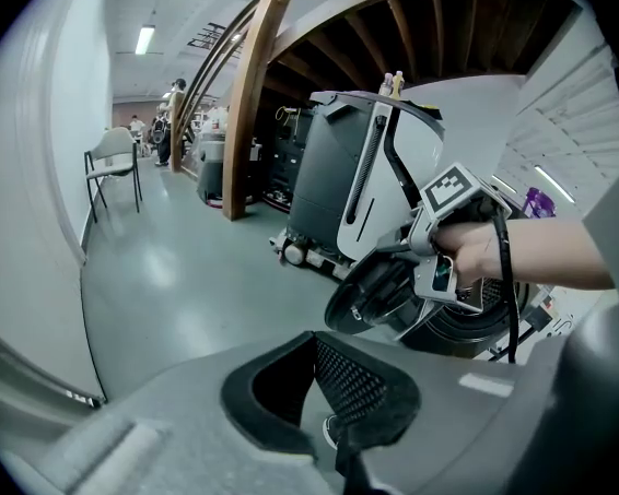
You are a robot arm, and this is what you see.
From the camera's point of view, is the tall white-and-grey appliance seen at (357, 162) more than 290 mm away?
yes
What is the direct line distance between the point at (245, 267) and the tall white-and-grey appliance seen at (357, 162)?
About 886 mm, straight-line.
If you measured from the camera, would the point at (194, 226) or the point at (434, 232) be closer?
The point at (434, 232), it seems.
